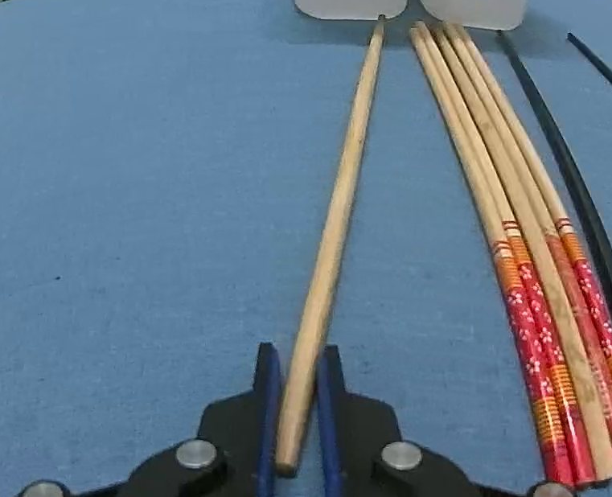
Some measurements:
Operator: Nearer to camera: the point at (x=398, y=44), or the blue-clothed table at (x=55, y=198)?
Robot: The blue-clothed table at (x=55, y=198)
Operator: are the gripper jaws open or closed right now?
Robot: They're mostly closed, with just a narrow gap between them.
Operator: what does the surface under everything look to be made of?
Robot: It looks like blue woven fabric.
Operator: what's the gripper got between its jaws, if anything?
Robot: A plain light-coloured stick, like a chopstick, is between the jaws.
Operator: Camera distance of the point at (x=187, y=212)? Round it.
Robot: ~17 cm
